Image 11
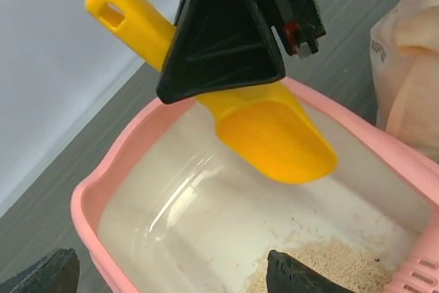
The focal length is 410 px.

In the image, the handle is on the left.
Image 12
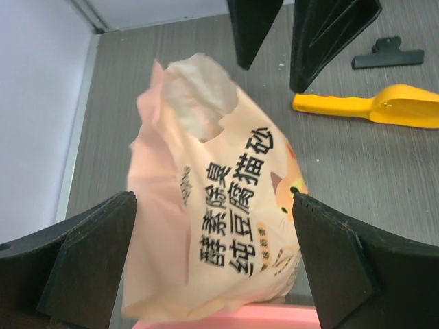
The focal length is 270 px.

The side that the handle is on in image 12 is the right.
